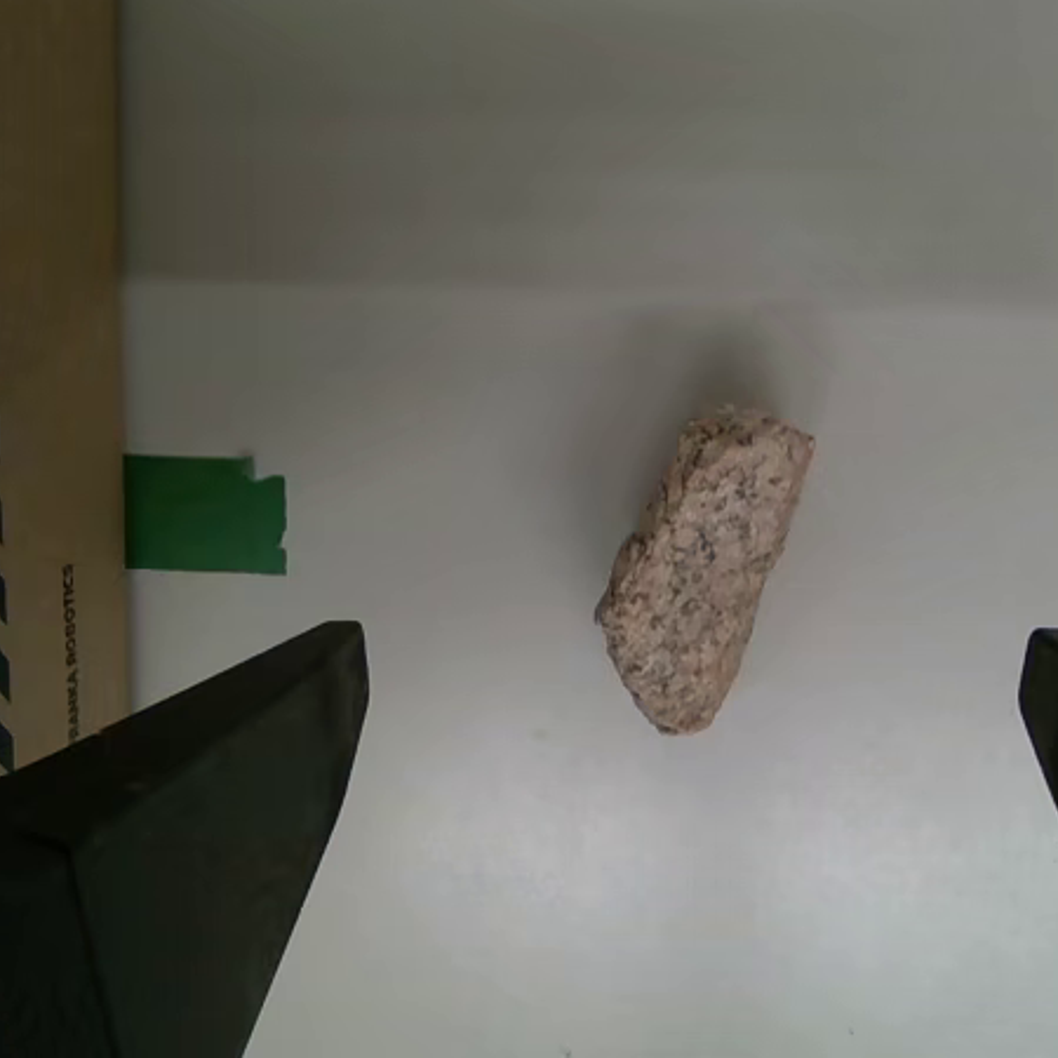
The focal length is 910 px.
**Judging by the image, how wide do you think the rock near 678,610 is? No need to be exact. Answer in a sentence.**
The width across the rock near 678,610 works out to 1 inch.

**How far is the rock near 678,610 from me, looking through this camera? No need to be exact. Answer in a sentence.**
Measured from the camera, the rock near 678,610 is 7 inches away.

